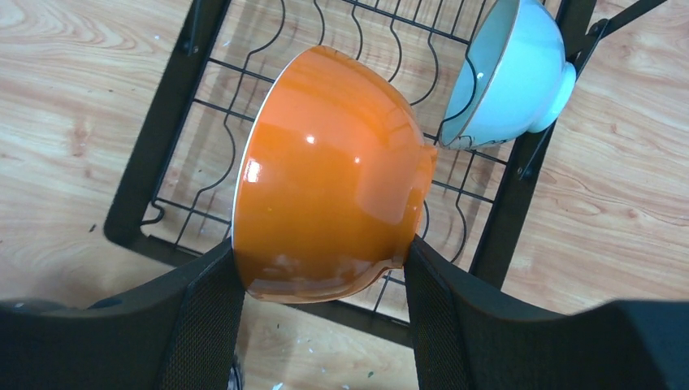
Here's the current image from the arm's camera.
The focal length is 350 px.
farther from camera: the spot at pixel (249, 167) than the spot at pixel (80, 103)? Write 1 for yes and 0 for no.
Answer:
0
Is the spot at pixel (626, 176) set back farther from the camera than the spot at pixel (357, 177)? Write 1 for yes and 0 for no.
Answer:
1
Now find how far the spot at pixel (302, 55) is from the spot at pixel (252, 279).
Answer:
8.0 cm
